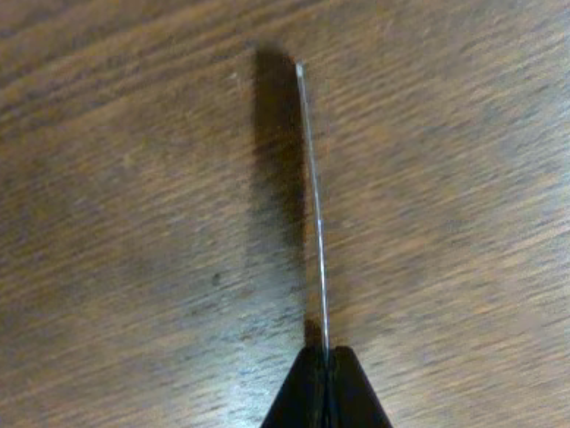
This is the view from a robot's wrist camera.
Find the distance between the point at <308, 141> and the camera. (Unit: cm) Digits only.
8.3
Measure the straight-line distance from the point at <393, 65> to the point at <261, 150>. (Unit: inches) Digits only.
1.1
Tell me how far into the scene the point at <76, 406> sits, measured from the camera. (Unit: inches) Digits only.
4.5
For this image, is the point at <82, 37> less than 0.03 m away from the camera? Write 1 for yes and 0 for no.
0
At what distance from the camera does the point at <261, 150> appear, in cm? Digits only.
8.6
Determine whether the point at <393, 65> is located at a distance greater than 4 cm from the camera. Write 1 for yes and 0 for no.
1
